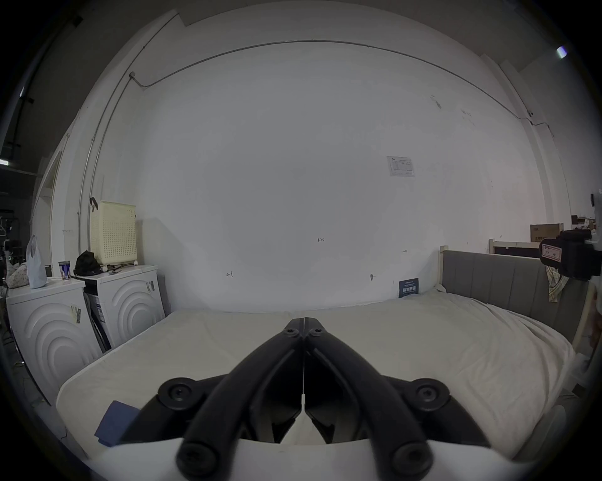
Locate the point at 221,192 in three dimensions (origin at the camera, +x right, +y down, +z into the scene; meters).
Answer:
(-0.566, -0.348, 1.165)

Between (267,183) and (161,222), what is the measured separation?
94.9cm

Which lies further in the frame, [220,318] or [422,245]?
[422,245]

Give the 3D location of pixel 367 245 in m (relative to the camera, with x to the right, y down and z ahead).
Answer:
(0.449, 0.028, 1.162)

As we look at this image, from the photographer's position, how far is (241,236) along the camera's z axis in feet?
3.83

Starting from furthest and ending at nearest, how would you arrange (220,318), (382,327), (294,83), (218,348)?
(294,83) → (220,318) → (382,327) → (218,348)

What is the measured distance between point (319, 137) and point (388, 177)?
0.58 meters

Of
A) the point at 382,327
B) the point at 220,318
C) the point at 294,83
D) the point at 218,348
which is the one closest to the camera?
the point at 218,348

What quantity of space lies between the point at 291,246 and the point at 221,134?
3.420 feet

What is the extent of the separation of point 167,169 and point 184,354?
1407 mm

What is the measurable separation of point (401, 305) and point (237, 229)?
119.9cm

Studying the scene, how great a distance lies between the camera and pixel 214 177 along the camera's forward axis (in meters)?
1.16

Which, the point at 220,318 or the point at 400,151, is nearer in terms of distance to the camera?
the point at 220,318

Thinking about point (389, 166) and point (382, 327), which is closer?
point (382, 327)

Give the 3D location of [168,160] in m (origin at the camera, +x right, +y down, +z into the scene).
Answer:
(-1.151, -0.702, 1.161)

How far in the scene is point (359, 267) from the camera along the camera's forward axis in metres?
1.16

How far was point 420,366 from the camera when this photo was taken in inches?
16.89

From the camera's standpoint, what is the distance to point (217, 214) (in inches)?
45.97

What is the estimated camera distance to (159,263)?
1180 millimetres

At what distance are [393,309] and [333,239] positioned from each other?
0.59 metres

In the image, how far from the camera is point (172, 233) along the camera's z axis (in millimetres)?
1175

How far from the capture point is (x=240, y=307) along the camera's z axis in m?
1.17

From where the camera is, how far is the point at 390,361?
1.646ft
